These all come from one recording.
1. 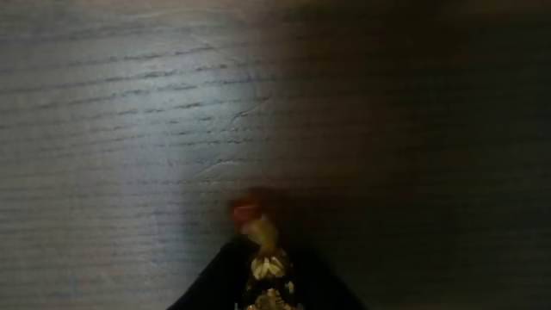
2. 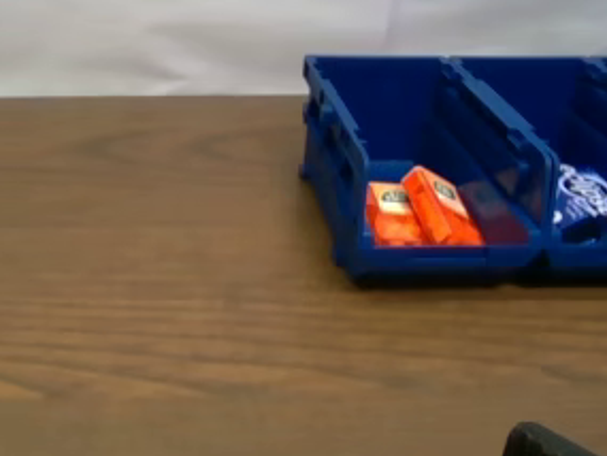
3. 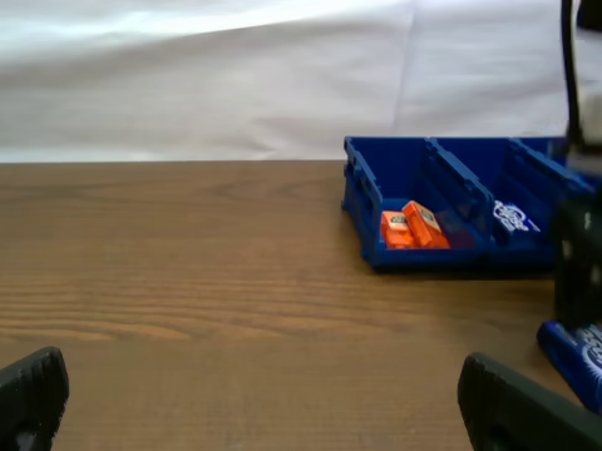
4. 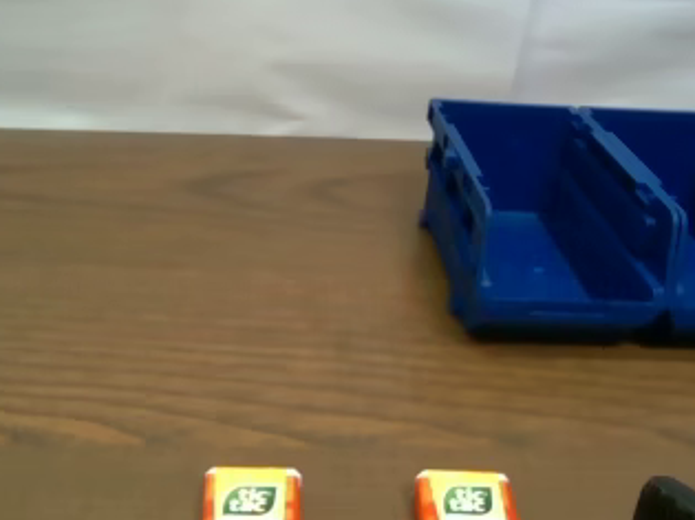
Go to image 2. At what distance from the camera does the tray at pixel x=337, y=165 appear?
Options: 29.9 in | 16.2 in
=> 16.2 in
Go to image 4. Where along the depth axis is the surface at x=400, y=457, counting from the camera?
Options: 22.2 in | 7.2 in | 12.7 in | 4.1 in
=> 12.7 in
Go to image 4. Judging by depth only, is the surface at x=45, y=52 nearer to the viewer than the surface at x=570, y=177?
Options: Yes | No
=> No
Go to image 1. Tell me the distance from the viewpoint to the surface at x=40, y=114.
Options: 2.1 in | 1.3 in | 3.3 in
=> 3.3 in
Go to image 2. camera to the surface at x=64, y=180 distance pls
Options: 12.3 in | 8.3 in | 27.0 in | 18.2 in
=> 18.2 in
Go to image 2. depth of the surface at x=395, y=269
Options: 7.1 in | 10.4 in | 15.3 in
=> 15.3 in
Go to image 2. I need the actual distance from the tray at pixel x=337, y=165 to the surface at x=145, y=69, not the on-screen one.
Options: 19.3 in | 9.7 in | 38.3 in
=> 9.7 in
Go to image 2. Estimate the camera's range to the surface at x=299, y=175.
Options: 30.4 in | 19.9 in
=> 19.9 in
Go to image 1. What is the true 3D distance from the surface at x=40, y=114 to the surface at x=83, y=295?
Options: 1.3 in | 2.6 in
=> 2.6 in
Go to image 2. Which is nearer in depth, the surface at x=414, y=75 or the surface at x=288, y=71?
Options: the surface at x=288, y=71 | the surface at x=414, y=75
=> the surface at x=414, y=75
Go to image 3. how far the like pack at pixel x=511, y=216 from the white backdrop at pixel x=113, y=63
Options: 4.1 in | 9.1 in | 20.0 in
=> 20.0 in
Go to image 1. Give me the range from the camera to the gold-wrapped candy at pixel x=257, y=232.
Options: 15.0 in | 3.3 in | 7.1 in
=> 3.3 in
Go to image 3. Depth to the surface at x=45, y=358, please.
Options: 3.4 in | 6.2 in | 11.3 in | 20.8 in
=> 3.4 in
